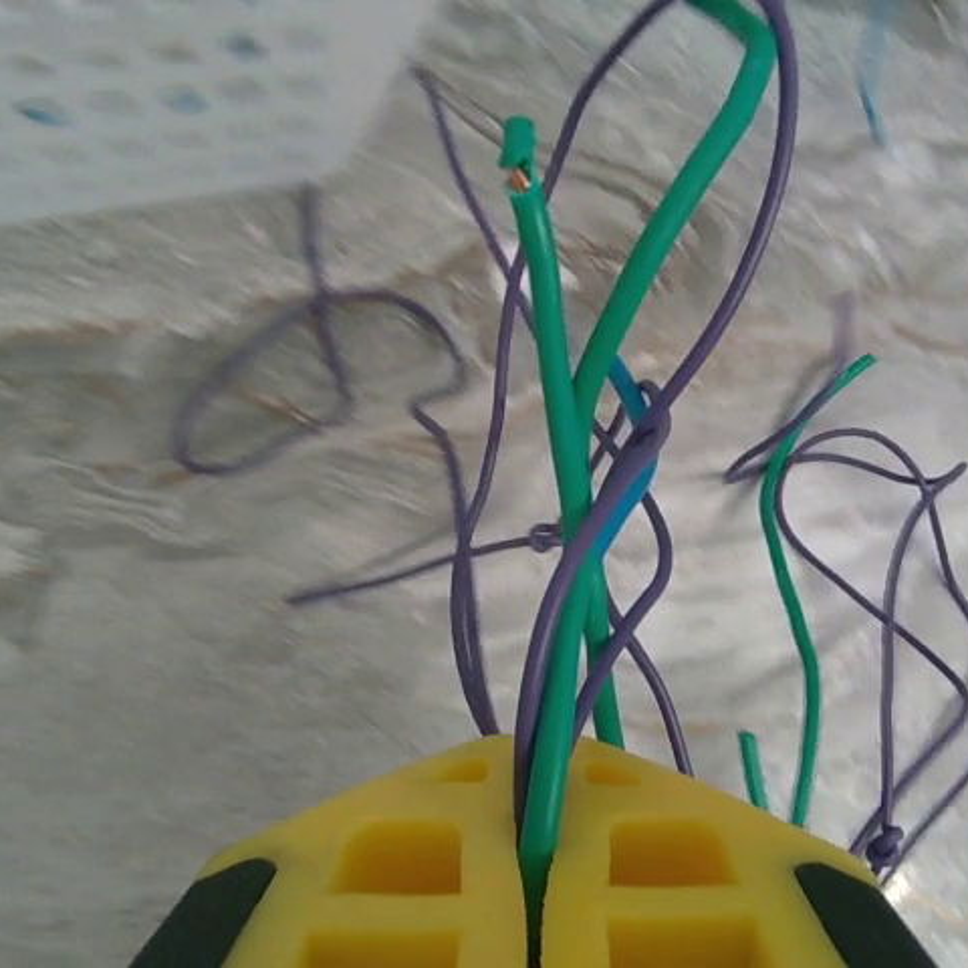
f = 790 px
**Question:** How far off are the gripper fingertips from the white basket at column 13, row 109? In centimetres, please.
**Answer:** 18.1

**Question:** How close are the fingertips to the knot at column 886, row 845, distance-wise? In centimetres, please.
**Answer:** 11.9

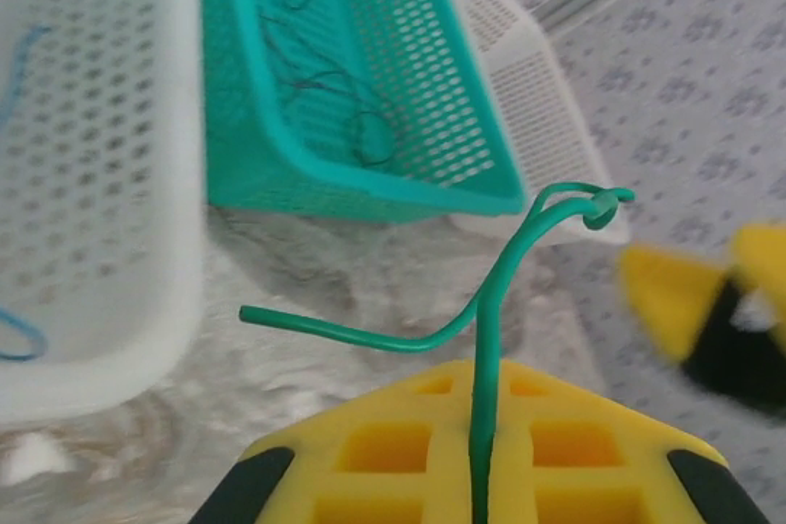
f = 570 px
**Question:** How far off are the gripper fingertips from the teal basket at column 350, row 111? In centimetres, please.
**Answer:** 43.1

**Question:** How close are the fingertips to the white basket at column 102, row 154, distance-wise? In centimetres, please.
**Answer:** 19.5

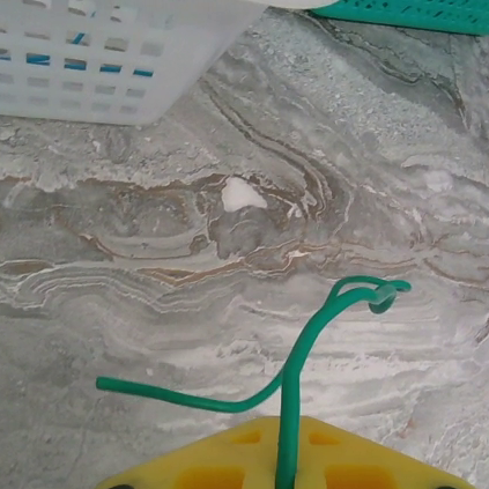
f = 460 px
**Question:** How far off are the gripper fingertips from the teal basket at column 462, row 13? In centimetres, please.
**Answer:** 33.8

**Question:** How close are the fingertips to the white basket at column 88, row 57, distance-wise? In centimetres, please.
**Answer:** 12.4

